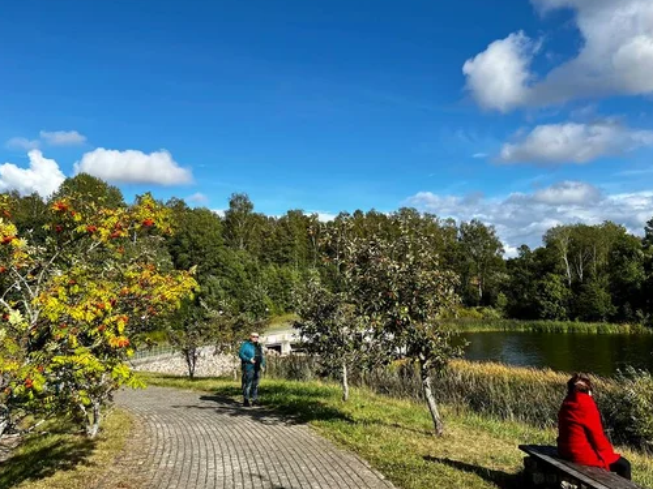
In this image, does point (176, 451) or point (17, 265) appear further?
point (176, 451)

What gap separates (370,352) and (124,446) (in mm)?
5341

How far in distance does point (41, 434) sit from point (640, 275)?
67.3m

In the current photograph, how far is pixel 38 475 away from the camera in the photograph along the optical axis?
8727 millimetres

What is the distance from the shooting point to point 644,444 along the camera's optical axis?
1342cm

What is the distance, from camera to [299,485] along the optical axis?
7692mm

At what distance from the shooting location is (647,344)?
44.3m

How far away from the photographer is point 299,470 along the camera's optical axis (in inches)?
334

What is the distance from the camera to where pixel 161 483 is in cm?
798

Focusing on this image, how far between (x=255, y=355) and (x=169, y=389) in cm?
736

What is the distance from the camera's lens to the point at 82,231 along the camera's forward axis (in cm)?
747

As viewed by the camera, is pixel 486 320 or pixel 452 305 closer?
pixel 452 305

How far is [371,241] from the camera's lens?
11.4m

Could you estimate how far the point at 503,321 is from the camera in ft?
213

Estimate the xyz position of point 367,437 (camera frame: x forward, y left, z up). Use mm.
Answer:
(10528, -835, -3929)

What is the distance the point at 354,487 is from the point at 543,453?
282 cm

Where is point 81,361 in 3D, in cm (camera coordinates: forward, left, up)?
(589, 279, -134)

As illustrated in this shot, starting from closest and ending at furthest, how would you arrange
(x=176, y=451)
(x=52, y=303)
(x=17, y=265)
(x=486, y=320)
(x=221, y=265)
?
(x=52, y=303) < (x=17, y=265) < (x=176, y=451) < (x=221, y=265) < (x=486, y=320)

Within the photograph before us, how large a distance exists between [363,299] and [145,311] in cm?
447

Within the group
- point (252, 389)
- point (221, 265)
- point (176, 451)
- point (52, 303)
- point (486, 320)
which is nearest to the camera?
point (52, 303)

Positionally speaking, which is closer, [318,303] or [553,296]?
[318,303]

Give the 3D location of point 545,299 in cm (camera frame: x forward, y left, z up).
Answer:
(7049, -2952, -744)

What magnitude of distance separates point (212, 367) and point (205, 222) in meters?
36.2
